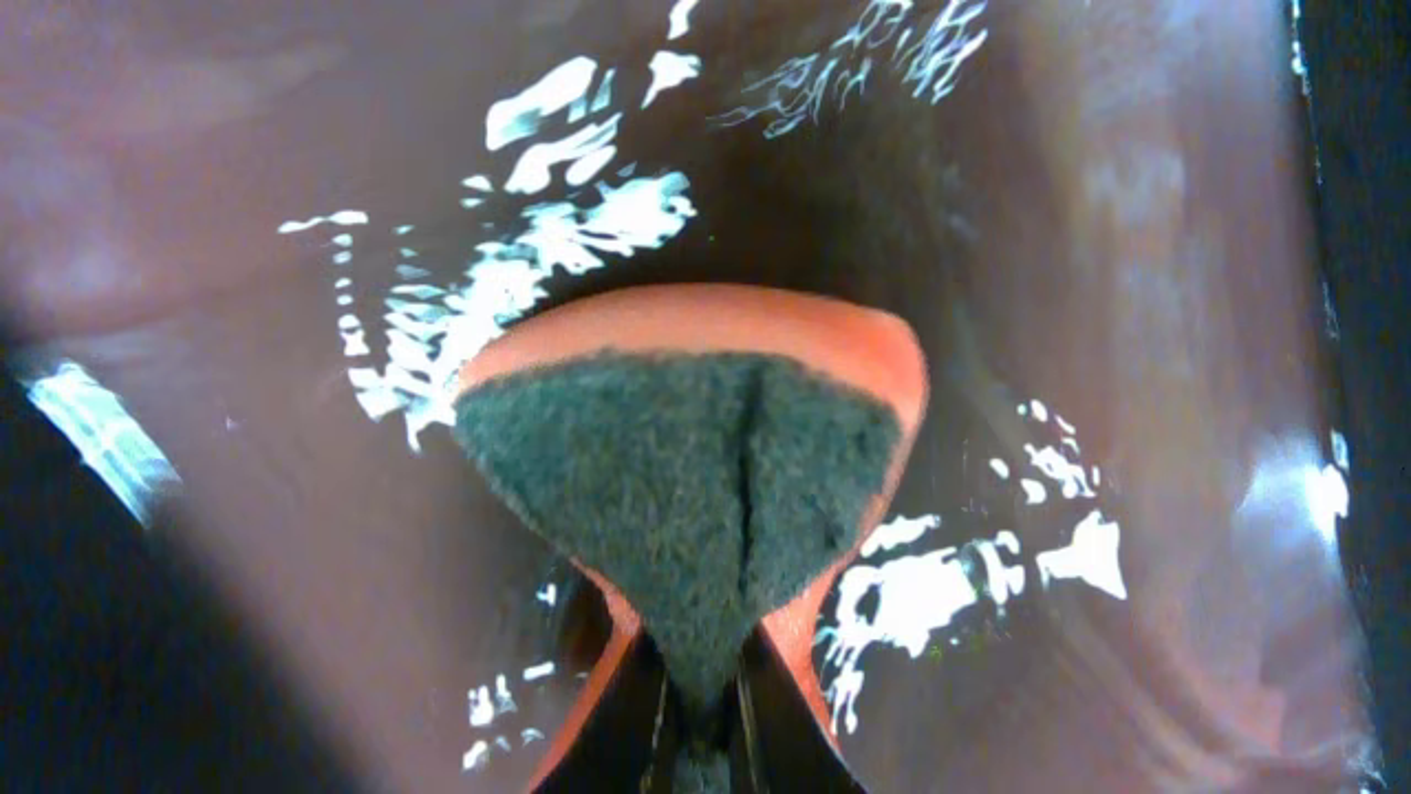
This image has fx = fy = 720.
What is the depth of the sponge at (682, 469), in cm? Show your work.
Real size ≈ 3.3 cm
Edge pixels: (578, 560), (804, 366)
Size in the image = √((804 − 578)² + (560 − 366)²) = 298 px
Distance from the camera = focal length × real size / size in the image = 720 × 3.3 / 298 = 8.0 cm
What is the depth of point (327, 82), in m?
0.09
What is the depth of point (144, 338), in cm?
9.9
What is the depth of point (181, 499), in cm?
10.6
